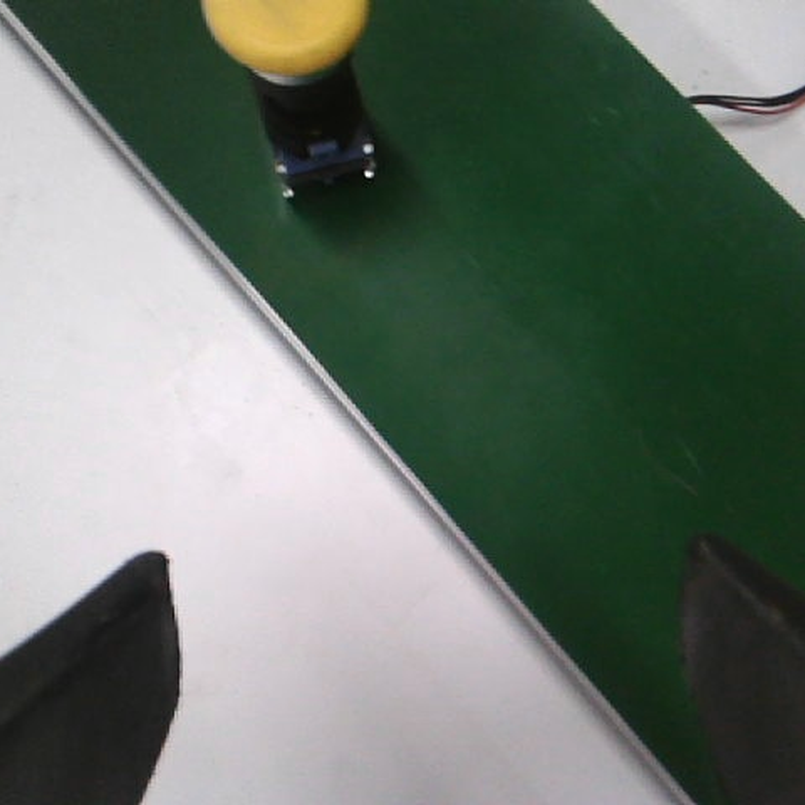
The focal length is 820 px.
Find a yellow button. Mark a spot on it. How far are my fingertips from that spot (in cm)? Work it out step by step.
Where the fingertips would meet: pixel (445, 609), depth: about 11.7 cm
Yellow button: pixel (282, 37), depth: about 18.4 cm
Ahead = object depth - fingertip depth = 18.4 - 11.7 = 6.7 cm
Right of the fingertips: about -3.4 cm
Down from the fingertips: about -10.8 cm
Straight-line distance = sqrt(ahead^2 + right^2 + down^2) = sqrt(6.7^2 + (-3.4)^2 + (-10.8)^2) = 13.2 cm
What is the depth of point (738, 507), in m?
0.246
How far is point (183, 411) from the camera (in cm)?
31.6
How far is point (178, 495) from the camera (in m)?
0.310
